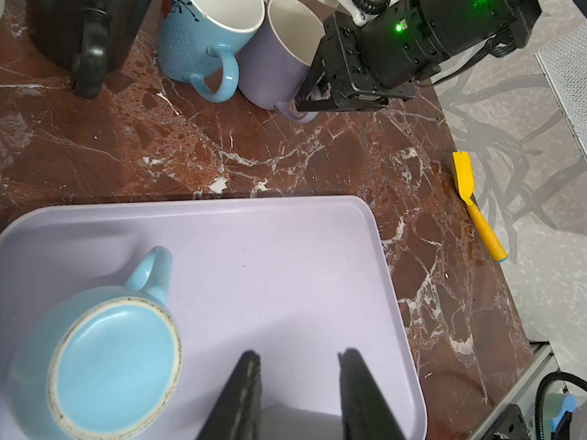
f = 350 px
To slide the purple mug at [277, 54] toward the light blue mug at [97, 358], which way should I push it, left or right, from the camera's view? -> left
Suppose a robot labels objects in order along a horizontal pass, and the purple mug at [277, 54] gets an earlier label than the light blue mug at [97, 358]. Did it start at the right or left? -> right
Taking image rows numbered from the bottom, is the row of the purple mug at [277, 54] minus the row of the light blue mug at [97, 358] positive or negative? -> positive
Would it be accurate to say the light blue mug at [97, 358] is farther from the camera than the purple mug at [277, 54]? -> no
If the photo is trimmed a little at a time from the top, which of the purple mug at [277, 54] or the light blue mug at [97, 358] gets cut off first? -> the purple mug
